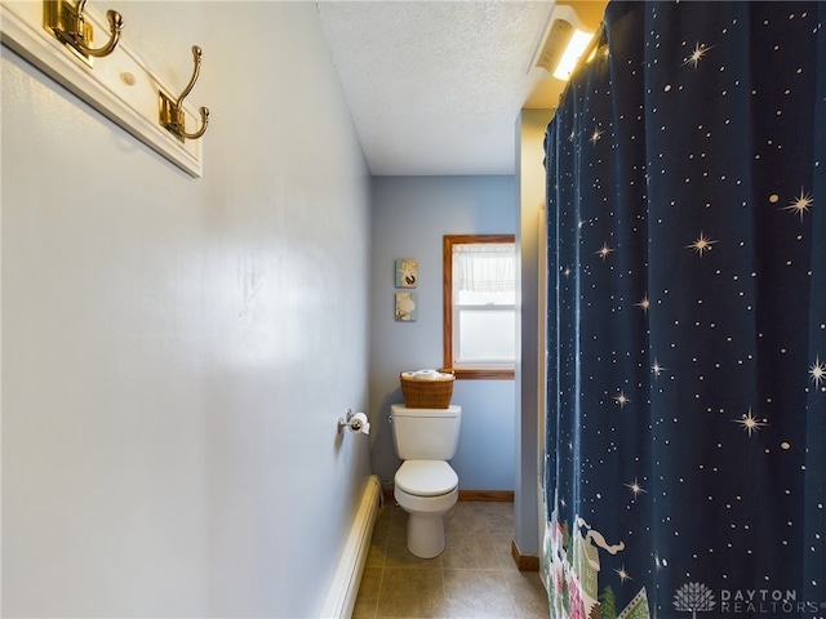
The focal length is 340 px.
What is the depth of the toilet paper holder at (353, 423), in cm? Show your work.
Edges: (337, 424), (370, 424)
True size ≈ 15.1 cm
Size in pixels = 370 − 337 = 33 px
Distance from the camera = focal length × true size ÷ size in pixels = 340 × 15.1 ÷ 33 = 155.6 cm
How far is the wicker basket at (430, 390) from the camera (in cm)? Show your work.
Edges: (400, 388), (453, 388)
True size ≈ 35.9 cm
Size in pixels = 453 − 400 = 53 px
Distance from the camera = focal length × true size ÷ size in pixels = 340 × 35.9 ÷ 53 = 230.3 cm
